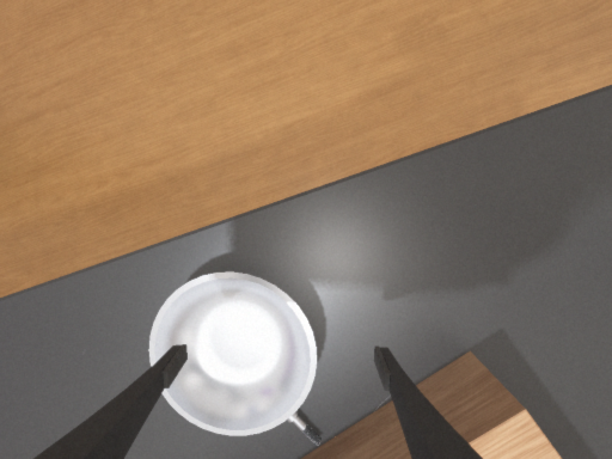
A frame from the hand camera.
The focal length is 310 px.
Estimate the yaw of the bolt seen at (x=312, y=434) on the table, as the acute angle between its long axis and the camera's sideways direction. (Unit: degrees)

46

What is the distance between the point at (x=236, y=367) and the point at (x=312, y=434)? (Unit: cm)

5.6

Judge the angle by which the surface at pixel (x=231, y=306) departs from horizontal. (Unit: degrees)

3

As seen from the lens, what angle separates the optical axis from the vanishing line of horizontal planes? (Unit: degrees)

83

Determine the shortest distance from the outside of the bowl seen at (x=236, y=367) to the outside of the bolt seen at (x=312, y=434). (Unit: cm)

1.1

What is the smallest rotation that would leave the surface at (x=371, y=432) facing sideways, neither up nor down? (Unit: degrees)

0

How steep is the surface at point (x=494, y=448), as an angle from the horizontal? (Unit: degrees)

0

